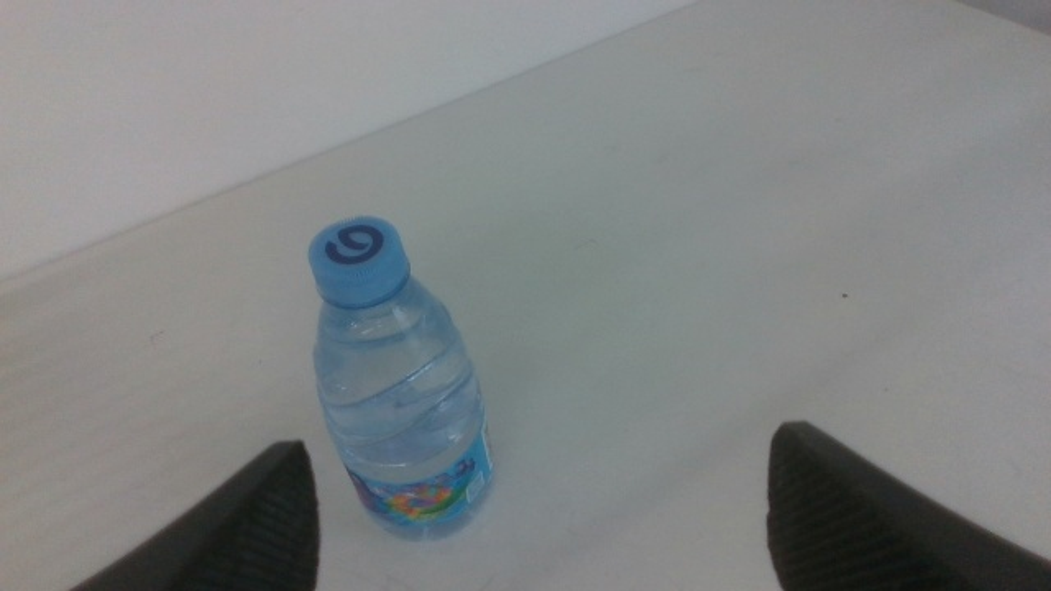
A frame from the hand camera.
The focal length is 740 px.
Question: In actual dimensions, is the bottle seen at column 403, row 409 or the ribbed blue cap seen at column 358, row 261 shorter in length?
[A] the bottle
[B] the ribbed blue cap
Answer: B

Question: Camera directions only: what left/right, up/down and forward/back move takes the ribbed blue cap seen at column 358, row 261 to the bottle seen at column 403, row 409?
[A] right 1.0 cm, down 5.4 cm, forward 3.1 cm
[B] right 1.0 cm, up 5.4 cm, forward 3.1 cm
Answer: A

